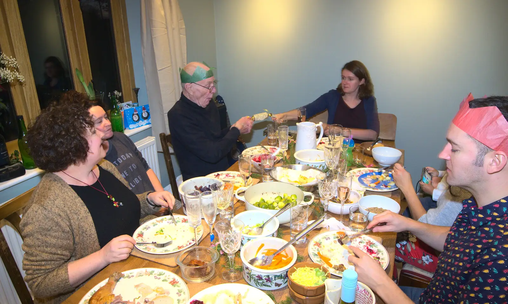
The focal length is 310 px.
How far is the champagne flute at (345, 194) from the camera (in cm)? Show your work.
Edge pixels: (345, 171), (342, 223)
True size ≈ 26.1 cm
Apparent size = √((345 - 342)² + (223 - 171)²) = 52 px
Depth = focal length × true size / apparent size = 310 × 26.1 / 52 = 155.6 cm
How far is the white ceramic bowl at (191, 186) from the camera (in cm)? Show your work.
Edge pixels: (184, 213), (220, 180)
True size ≈ 27.8 cm
Apparent size = √((220 - 184)² + (213 - 180)²) = 49 px
Depth = focal length × true size / apparent size = 310 × 27.8 / 49 = 175.9 cm
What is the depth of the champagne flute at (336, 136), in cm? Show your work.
Edge pixels: (334, 124), (332, 144)
True size ≈ 15.1 cm
Apparent size = √((334 - 332)² + (144 - 124)²) = 20 px
Depth = focal length × true size / apparent size = 310 × 15.1 / 20 = 234.1 cm
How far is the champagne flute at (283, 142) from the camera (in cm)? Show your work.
Edge pixels: (282, 125), (283, 164)
True size ≈ 28.7 cm
Apparent size = √((283 - 282)² + (164 - 125)²) = 39 px
Depth = focal length × true size / apparent size = 310 × 28.7 / 39 = 228.1 cm
